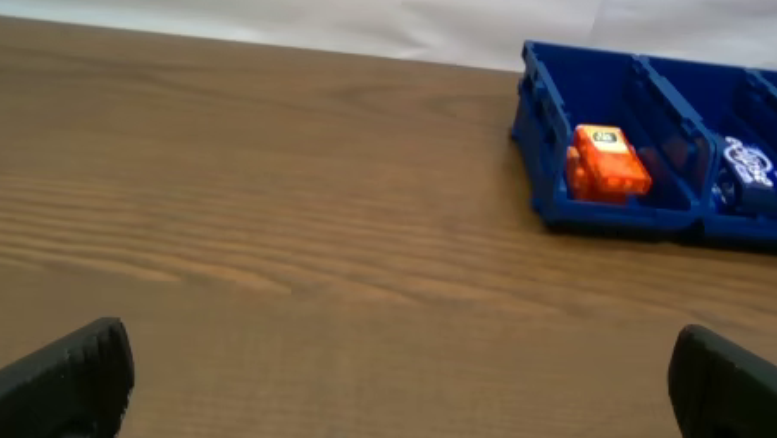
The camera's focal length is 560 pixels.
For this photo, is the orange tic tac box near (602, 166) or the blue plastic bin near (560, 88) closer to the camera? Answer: The orange tic tac box.
